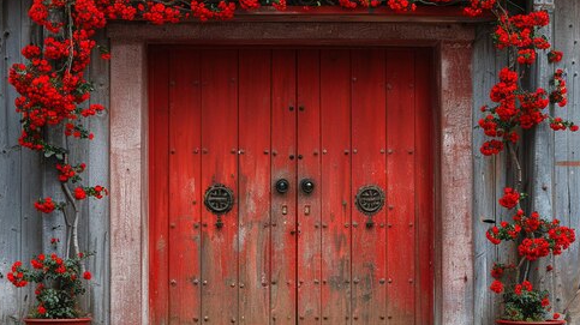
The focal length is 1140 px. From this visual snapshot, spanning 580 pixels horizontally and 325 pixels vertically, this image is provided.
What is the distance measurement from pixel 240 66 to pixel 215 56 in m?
0.19

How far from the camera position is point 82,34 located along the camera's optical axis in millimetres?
7273

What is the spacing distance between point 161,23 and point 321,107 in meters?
1.32

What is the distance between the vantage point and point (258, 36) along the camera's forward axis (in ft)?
25.5

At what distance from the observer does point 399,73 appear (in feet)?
26.6

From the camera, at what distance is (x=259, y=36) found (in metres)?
7.77

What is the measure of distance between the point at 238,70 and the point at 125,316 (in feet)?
6.15

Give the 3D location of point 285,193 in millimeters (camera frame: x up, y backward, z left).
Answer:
(-219, -8022, 34)

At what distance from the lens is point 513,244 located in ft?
25.6

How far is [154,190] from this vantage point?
7958 mm

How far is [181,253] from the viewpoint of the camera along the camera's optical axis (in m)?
7.98

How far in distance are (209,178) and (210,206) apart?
20cm

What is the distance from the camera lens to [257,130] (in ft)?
26.3

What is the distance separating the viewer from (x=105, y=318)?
302 inches

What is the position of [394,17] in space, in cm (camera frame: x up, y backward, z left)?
(98, -773, -71)

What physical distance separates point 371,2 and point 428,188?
1.43 meters

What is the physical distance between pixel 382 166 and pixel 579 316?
1706 millimetres

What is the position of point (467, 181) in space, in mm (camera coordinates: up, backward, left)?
(-132, -7820, -1218)
